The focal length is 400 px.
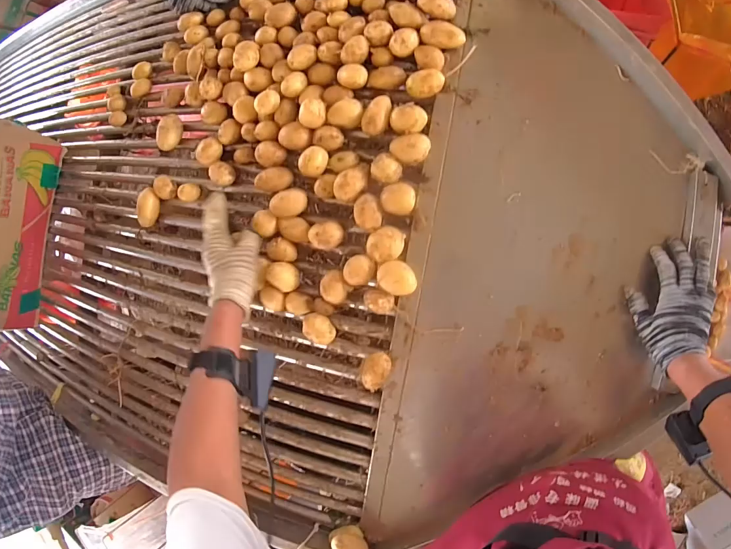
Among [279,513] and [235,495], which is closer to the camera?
[235,495]

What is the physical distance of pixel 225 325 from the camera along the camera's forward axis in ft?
1.467

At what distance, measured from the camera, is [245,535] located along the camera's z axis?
270 mm

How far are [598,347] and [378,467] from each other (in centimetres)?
33.7

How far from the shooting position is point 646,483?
37.9cm

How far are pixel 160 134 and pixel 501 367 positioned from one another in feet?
1.998

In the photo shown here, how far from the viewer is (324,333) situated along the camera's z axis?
1.610ft

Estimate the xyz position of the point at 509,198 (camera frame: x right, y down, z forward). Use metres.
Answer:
(0.176, -0.095, 0.464)

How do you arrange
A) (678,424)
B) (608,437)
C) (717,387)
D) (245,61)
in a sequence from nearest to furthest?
(717,387)
(678,424)
(608,437)
(245,61)

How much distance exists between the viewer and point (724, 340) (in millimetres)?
583

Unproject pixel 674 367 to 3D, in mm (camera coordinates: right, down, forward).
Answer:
(351, 107, 350)

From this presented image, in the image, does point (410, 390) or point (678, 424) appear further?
point (410, 390)

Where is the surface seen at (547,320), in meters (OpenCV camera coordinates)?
(0.225, 0.057, 0.460)

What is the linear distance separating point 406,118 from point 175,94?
1.308 ft

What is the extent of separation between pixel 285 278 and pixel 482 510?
36.7 cm

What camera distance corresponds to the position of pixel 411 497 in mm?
498

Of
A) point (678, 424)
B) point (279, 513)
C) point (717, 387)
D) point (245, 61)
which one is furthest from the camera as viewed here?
point (279, 513)

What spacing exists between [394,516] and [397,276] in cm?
34.8

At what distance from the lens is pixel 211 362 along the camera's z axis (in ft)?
1.317

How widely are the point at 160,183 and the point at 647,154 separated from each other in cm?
70.5

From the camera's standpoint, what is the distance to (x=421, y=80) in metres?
0.451

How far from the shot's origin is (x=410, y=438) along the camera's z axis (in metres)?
0.492

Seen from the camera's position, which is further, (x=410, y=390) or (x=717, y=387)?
(x=410, y=390)
